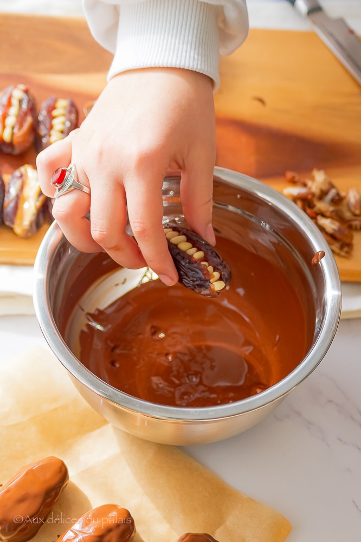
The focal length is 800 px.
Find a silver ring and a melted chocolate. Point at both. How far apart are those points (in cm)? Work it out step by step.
Silver ring: pixel (66, 181), depth: about 44.8 cm
Melted chocolate: pixel (200, 336), depth: about 52.2 cm
Difference in the image plane: about 12.1 cm
Depth difference = 52.2 - 44.8 = 7.4 cm
Distance = sqrt(difference in the image plane^2 + depth difference^2) = sqrt(12.1^2 + 7.4^2) = 14.2 cm
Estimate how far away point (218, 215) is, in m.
0.536
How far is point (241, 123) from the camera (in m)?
0.644
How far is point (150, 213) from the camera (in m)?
0.433
